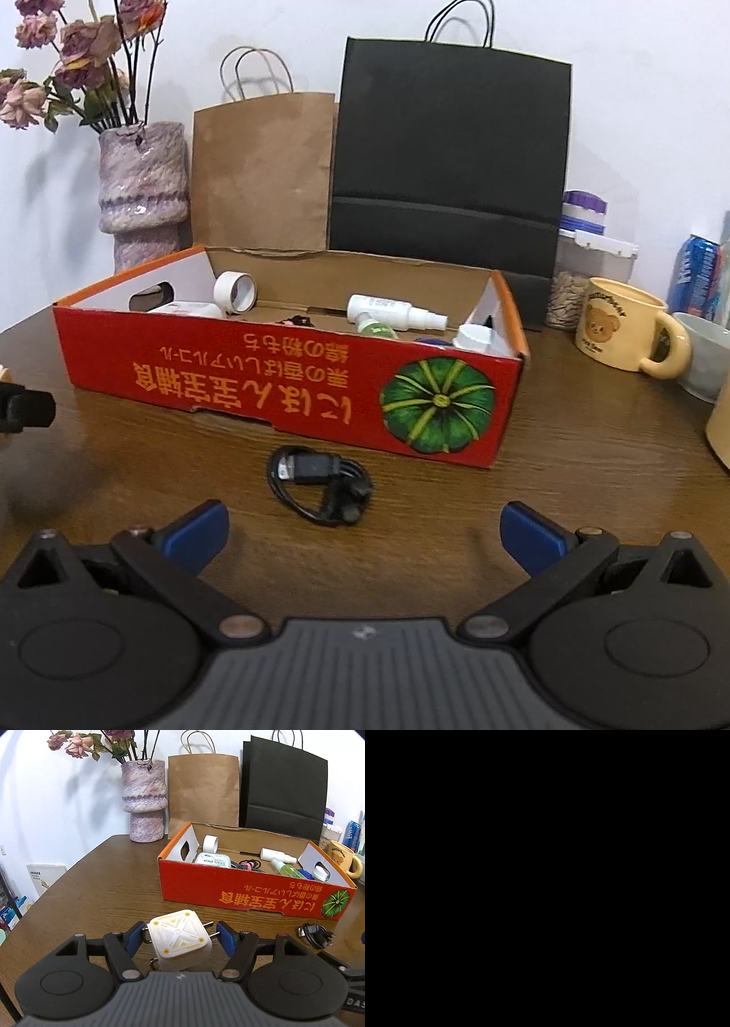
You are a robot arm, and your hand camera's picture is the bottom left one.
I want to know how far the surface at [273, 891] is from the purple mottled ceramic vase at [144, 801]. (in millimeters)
Roughly 374 millimeters

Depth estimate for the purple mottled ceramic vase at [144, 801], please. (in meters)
Roughly 0.406 meters

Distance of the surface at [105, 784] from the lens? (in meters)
Roughly 0.497 meters

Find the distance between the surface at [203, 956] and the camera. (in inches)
Roughly 4.6 inches

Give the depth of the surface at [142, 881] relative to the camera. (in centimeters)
Roughly 31.2 centimeters

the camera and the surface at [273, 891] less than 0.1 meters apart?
No

